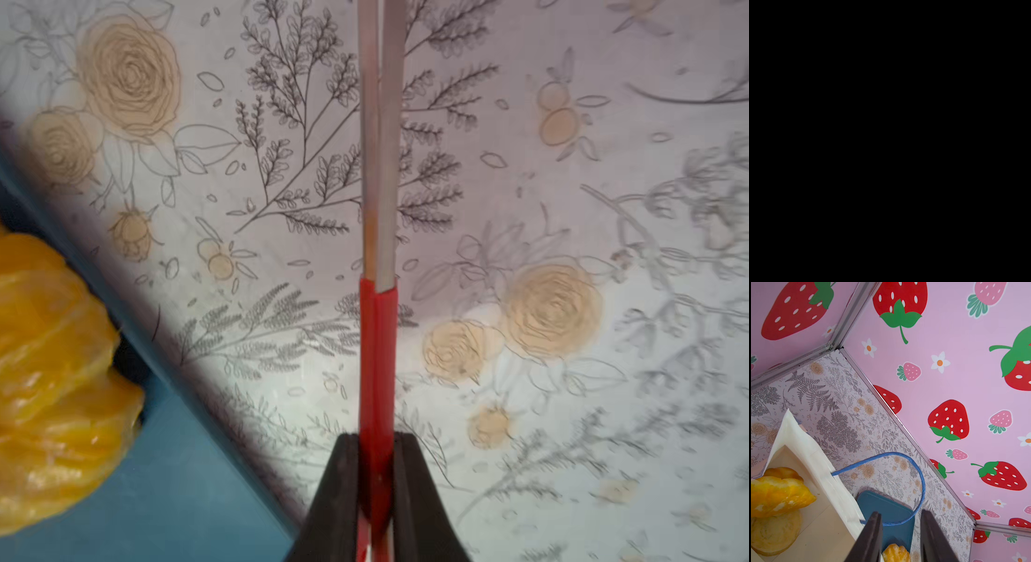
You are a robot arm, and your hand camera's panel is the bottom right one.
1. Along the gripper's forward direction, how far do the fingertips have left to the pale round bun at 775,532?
about 12.5cm
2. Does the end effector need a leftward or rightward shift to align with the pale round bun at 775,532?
left
